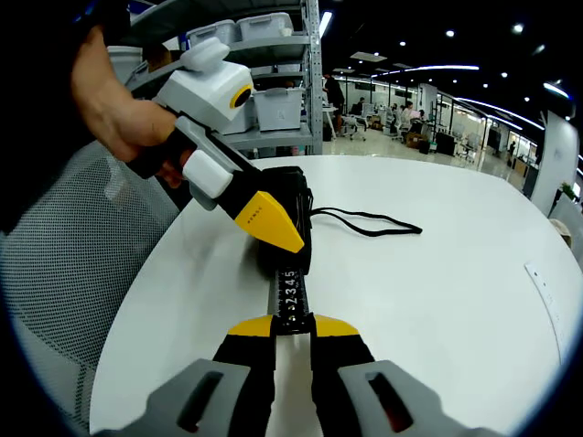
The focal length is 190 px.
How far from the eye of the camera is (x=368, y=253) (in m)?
0.201

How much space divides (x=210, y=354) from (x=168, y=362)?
42 millimetres

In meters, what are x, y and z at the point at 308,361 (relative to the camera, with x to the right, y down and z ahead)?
(0.012, 0.104, 0.112)

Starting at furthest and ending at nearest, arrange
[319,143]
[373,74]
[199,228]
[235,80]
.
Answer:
1. [373,74]
2. [319,143]
3. [199,228]
4. [235,80]

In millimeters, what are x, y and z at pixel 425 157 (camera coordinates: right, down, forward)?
(2820, -1325, 3245)

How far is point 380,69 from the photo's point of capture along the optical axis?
453.3 cm

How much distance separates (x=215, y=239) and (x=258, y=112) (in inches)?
40.13

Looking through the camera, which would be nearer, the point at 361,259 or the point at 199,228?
the point at 361,259

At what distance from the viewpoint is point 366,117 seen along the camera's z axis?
5.035 meters

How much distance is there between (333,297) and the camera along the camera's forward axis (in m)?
0.159

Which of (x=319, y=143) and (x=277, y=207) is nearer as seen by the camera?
(x=277, y=207)

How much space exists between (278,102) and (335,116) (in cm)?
380.9

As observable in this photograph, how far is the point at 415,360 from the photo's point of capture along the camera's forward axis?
0.316 ft

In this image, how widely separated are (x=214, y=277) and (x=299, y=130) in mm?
1064

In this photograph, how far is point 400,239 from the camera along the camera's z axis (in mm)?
216

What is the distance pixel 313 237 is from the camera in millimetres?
230

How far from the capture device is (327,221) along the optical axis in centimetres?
25.4

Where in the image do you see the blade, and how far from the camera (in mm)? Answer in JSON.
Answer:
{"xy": [290, 299], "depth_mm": 125}

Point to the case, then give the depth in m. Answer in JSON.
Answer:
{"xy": [290, 205], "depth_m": 0.169}
